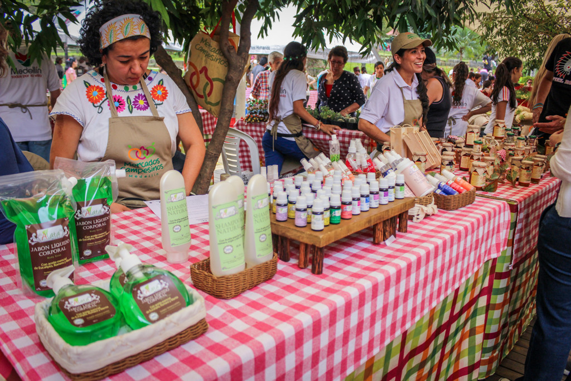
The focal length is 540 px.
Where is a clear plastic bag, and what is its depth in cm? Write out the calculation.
Location: (92, 205)
Endpoints: (89, 163), (96, 260)
Span in the image = √((96 − 89)² + (260 − 163)²) = 97 px
True span ≈ 22.8 cm
Distance from the camera = focal length × true span ÷ span in the image = 540 × 22.8 ÷ 97 = 126.9 cm
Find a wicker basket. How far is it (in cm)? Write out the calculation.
Location: (231, 281)
Endpoints: (192, 282), (275, 273)
Span in the image = √((275 − 192)² + (282 − 273)²) = 83 px
True span ≈ 17.7 cm
Distance from the camera = focal length × true span ÷ span in the image = 540 × 17.7 ÷ 83 = 115.2 cm
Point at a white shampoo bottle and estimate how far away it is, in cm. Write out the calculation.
Location: (225, 230)
Endpoints: (225, 181), (227, 274)
Span in the image = √((227 − 225)² + (274 − 181)²) = 93 px
True span ≈ 19.2 cm
Distance from the camera = focal length × true span ÷ span in the image = 540 × 19.2 ÷ 93 = 111.5 cm
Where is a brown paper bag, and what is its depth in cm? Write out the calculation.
Location: (208, 70)
Endpoints: (206, 109), (209, 35)
Span in the image = √((209 − 206)² + (109 − 35)²) = 74 px
True span ≈ 31.2 cm
Distance from the camera = focal length × true span ÷ span in the image = 540 × 31.2 ÷ 74 = 227.7 cm
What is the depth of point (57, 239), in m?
1.105
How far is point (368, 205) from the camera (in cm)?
140.3
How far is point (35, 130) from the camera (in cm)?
305.1
